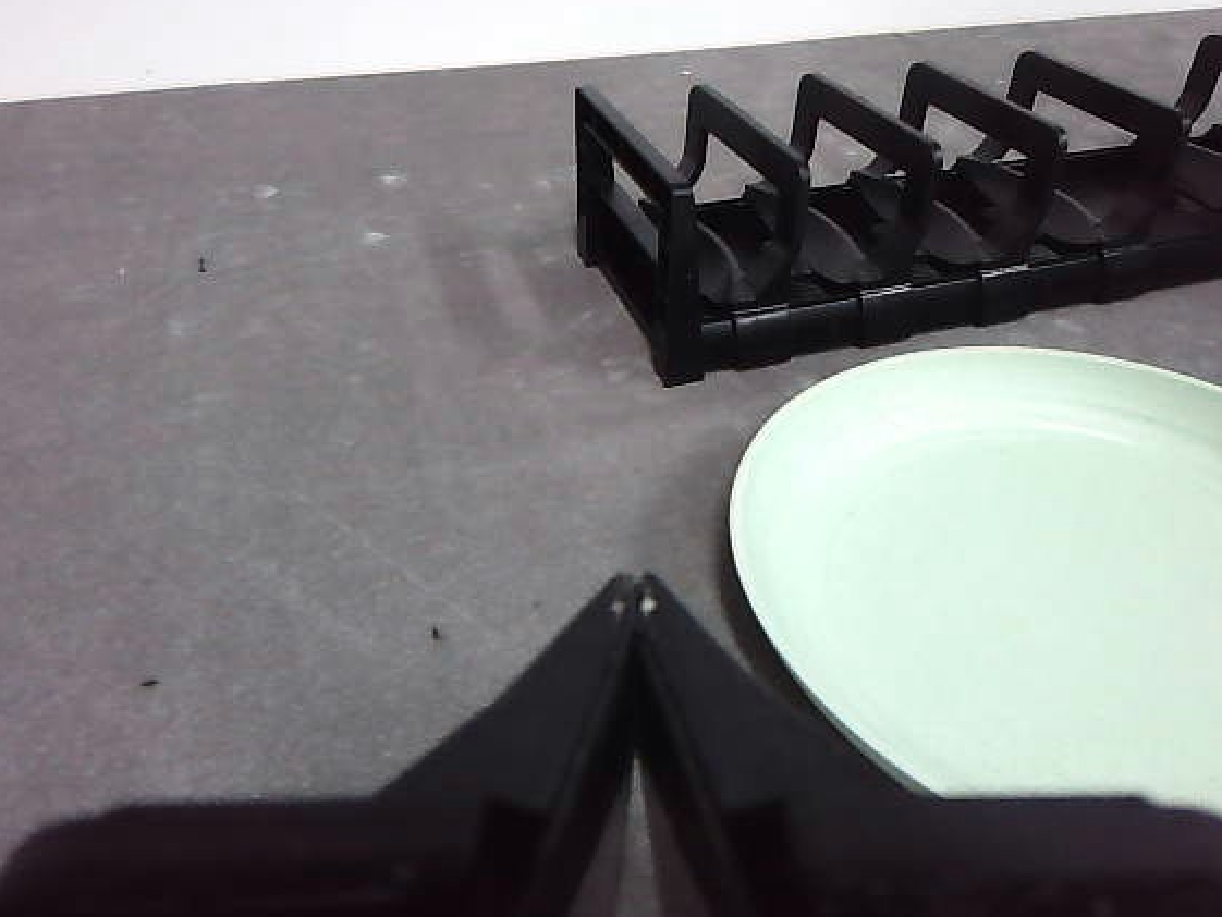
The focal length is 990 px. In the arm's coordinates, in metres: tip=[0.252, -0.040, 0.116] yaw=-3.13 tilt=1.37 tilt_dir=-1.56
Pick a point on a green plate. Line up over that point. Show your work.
Green plate: at (1053, 584)
Where the gripper would land: below the picture
Gap right in the picture ≈ 0.119 m
Gap up in the picture ≈ 0.113 m
Picture right, in the arm's axes = (cos(yaw), sin(yaw)) = (cos(-3.13), sin(-3.13)) = (-1.000, -0.012)
Picture up, in the arm's axes = (-sin(yaw), cos(yaw)) = (0.012, -1.000)
Move = gap right × picture right + gap up × picture up = 0.119 × (-1.000, -0.012) + 0.113 × (0.012, -1.000) = (-0.118, -0.114) m
New position = tip + move = (0.252, -0.040) + (-0.118, -0.114) = (0.134, -0.154) m
Length of the move = √((-0.118)² + (-0.114)²) = 0.164 m
Lined up before moving (within 0.02 m)? 0.164 ≥ 0.02, so no
